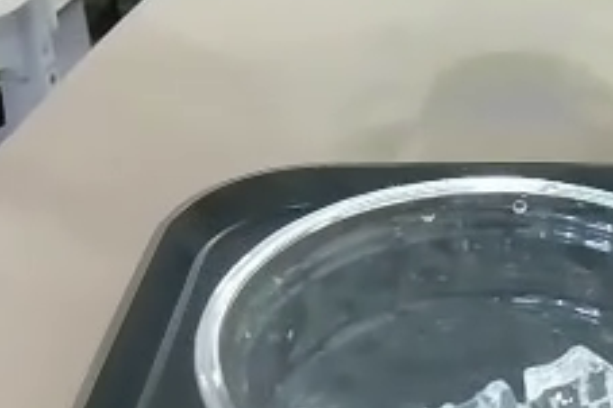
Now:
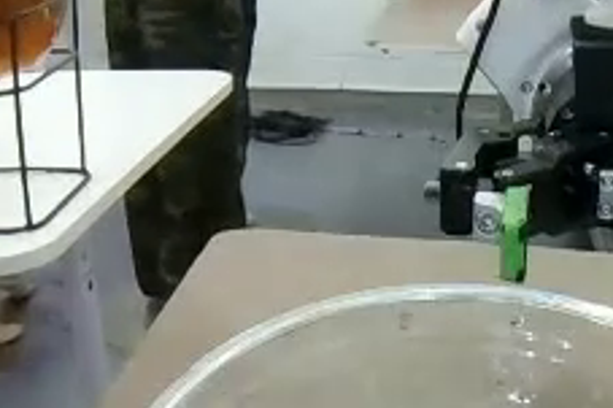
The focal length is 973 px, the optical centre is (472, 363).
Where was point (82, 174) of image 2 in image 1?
out of view
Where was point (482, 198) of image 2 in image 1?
out of view
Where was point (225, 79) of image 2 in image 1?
out of view
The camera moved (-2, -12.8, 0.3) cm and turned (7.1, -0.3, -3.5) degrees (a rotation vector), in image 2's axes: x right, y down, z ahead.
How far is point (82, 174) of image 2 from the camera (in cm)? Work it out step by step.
Match in image 1: out of view, so can't triangulate
Estimated depth: about 78.8 cm
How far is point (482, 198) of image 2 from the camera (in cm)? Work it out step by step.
Match in image 1: out of view, so can't triangulate
Estimated depth: about 34.9 cm
